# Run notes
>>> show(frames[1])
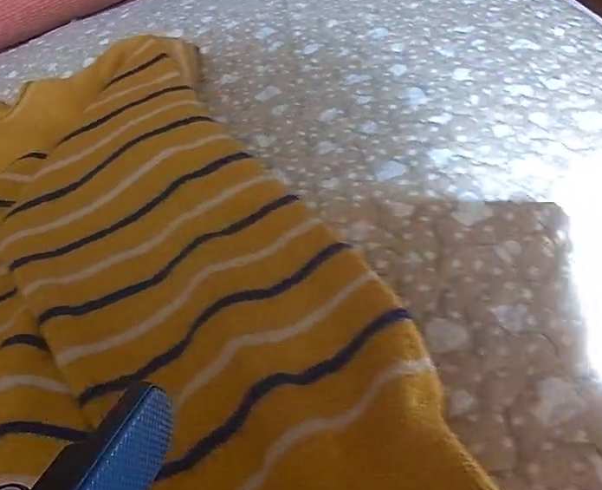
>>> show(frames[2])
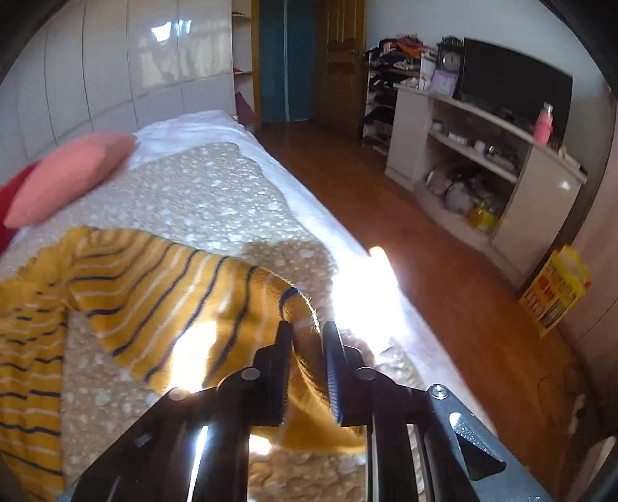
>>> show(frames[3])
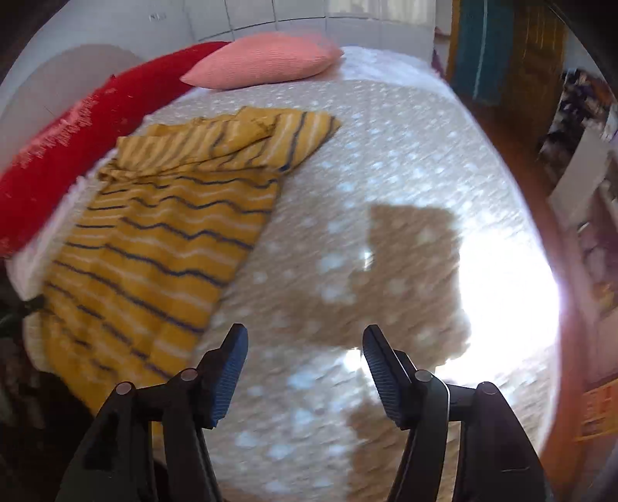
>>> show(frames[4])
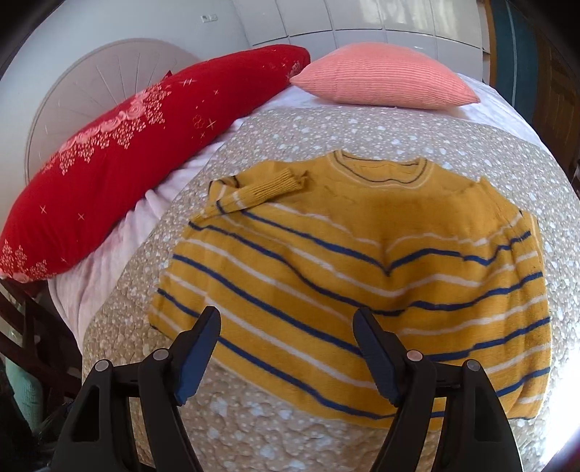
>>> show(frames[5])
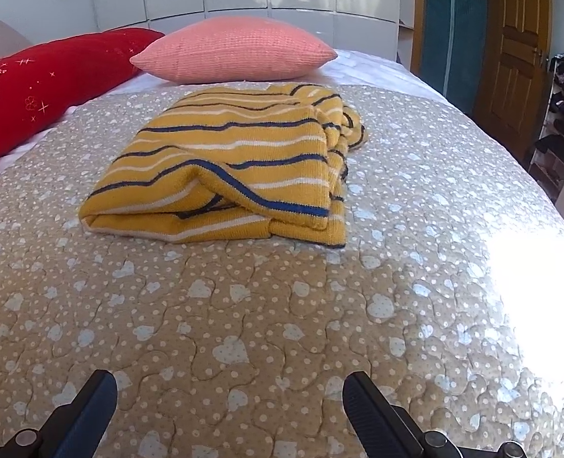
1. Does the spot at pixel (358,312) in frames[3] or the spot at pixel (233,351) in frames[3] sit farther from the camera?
The spot at pixel (358,312) in frames[3]
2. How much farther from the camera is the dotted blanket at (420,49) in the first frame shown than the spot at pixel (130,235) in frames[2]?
10.1 cm
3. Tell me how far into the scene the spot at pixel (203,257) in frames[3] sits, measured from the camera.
20.3 cm
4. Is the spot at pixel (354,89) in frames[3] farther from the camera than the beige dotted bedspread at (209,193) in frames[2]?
Yep
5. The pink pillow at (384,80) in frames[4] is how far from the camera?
32.5 cm
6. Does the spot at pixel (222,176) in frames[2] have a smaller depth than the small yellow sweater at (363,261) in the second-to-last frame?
Nope
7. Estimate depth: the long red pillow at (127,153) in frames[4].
32.4 cm
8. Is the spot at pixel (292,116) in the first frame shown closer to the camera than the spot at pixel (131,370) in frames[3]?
Nope
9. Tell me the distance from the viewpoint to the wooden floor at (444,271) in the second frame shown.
91.6 cm
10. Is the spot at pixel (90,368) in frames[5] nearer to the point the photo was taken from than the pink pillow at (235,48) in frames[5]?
Yep
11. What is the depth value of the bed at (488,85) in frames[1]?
28.6 cm
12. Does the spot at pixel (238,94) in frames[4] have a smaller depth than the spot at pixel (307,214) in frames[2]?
Nope
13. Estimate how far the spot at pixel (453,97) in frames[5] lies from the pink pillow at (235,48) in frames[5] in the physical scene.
304.3 cm
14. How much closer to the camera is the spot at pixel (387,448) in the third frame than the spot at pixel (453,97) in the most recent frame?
255.9 cm
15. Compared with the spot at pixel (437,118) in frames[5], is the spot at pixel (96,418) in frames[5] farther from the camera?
Nope
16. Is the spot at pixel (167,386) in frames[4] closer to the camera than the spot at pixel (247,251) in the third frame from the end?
Yep
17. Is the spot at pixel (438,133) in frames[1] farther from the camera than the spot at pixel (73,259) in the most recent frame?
Yep
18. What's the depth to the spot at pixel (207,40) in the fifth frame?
54.7 cm
